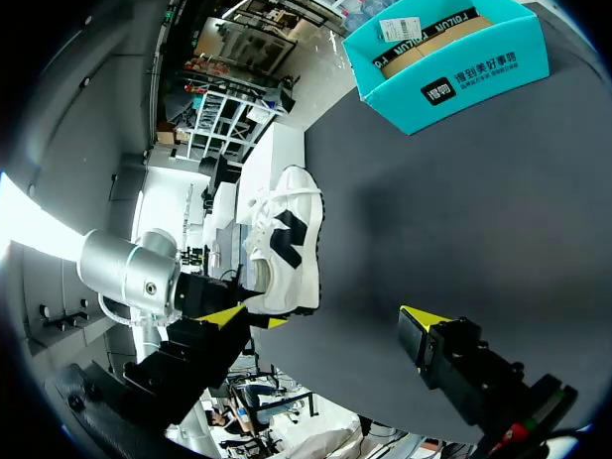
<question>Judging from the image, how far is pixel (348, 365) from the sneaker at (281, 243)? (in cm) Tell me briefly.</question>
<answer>Around 38.5cm.</answer>
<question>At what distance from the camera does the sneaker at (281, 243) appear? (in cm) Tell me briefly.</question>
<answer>About 33.5cm from the camera.</answer>
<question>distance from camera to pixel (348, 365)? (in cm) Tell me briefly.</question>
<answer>45.6cm from the camera.</answer>
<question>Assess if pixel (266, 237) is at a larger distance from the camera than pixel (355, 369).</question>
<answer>no</answer>
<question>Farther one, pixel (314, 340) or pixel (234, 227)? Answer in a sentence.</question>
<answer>Pixel (234, 227) is the more distant one.</answer>
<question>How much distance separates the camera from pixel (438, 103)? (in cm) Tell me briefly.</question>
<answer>27.9cm, roughly.</answer>
